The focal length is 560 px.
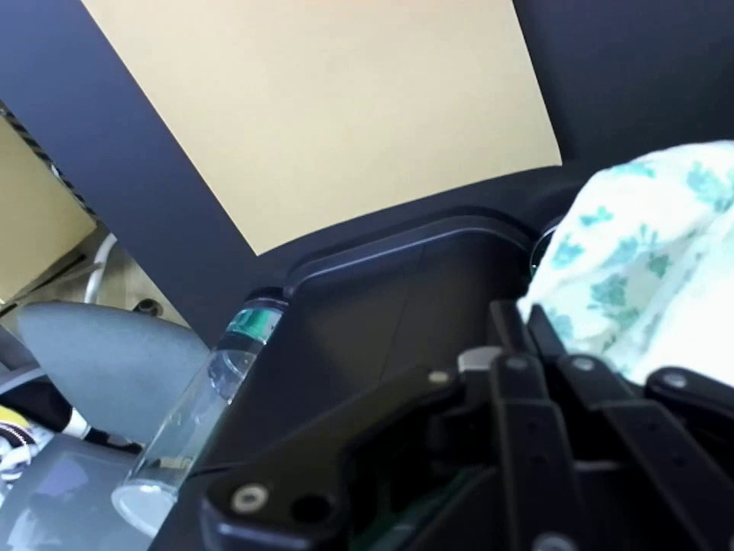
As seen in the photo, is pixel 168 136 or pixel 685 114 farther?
pixel 168 136

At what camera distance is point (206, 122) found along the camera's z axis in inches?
19.72

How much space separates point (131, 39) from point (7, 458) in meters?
1.453

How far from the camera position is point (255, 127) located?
0.491 meters

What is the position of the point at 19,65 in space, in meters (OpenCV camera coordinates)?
(-0.298, -0.182, 0.516)

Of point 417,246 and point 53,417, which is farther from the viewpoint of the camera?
point 53,417

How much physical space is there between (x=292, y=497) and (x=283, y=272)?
1.671 feet

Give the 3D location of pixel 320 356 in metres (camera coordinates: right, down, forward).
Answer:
(-0.036, 0.064, 0.449)

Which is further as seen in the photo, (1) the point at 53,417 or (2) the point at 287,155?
(1) the point at 53,417

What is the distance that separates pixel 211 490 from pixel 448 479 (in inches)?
2.13

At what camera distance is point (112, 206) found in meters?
0.593

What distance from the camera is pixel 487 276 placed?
440mm

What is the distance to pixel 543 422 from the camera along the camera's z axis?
9.5 centimetres

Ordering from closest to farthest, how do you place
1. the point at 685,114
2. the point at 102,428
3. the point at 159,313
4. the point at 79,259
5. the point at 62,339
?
the point at 685,114 < the point at 62,339 < the point at 102,428 < the point at 79,259 < the point at 159,313

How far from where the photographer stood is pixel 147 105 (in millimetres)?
506

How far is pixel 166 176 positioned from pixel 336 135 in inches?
7.14

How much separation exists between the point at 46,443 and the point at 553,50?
5.376 feet

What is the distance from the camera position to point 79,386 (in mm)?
1374

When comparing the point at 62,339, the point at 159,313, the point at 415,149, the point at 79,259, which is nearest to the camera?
the point at 415,149

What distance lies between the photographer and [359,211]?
517mm

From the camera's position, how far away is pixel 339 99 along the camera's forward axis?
45.5 centimetres

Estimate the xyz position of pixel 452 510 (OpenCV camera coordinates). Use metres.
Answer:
(0.013, 0.036, 0.086)
